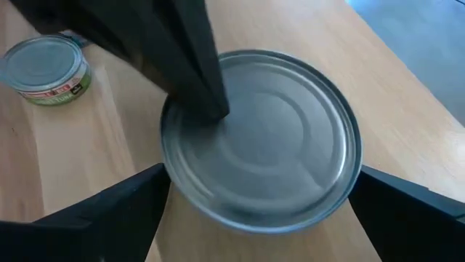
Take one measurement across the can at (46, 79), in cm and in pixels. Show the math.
True size ≈ 8.9 cm
Endpoints: (36, 37), (53, 105)
Apparent size = sqrt((53 - 36)^2 + (105 - 37)^2) = 70 px
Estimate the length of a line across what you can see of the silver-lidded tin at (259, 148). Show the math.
True size ≈ 8.0 cm
Endpoints: (195, 205), (333, 84)
Apparent size = sqrt((333 - 195)^2 + (205 - 84)^2) = 184 px
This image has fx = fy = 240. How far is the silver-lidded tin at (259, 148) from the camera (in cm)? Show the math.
Depth = focal length * true size / apparent size = 240 * 8.0 / 184 = 10.4 cm
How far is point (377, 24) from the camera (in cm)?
184.1
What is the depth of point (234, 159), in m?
0.10
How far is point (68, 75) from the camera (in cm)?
27.1
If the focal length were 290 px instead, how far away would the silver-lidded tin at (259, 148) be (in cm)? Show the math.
Depth = focal length * true size / apparent size = 290 * 8.0 / 184 = 12.6 cm
